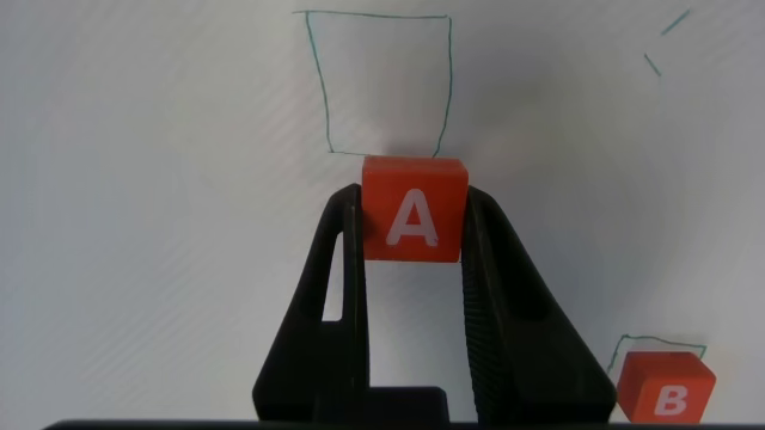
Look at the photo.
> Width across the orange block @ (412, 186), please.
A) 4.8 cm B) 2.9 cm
B
